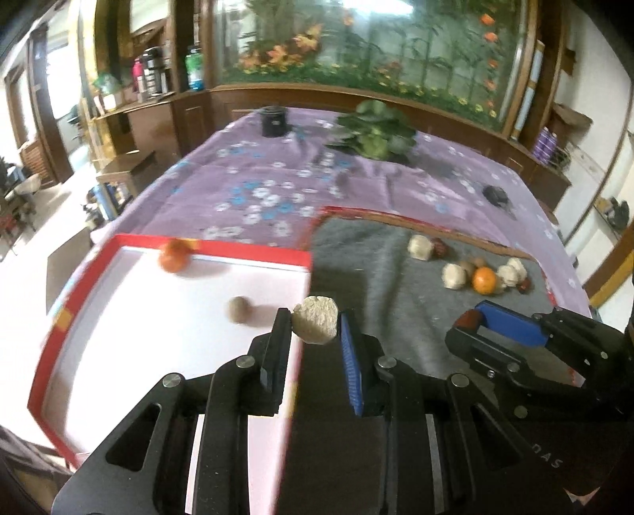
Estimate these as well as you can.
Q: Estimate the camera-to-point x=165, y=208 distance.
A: 32.0cm
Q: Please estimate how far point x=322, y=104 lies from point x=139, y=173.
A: 106.4cm
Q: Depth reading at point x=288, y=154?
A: 44.0cm
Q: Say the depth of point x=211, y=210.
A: 32.0cm
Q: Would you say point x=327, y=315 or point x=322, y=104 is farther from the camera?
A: point x=322, y=104
